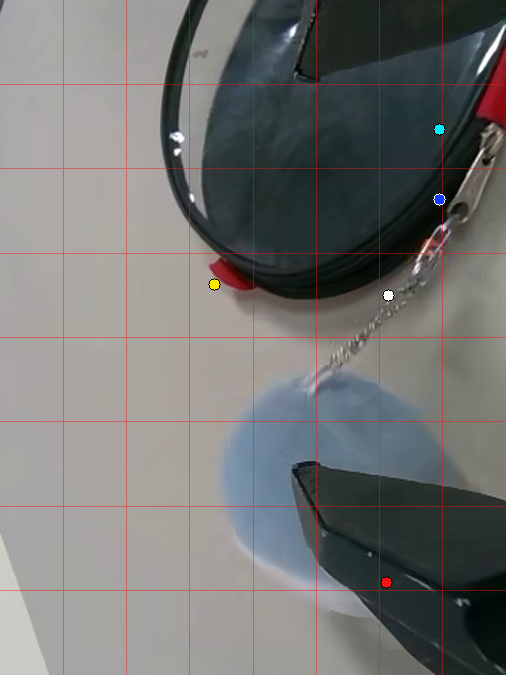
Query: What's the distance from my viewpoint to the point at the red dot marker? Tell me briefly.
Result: Around 6.7 centimeters.
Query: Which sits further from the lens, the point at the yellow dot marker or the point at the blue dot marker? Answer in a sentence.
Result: The point at the yellow dot marker is deeper.
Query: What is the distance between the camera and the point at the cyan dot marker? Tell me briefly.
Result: Close to 20.7 centimeters.
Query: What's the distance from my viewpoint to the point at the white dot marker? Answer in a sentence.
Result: That's 22.7 centimeters.
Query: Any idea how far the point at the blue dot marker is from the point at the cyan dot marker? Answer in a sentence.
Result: It's about 2.6 centimeters.
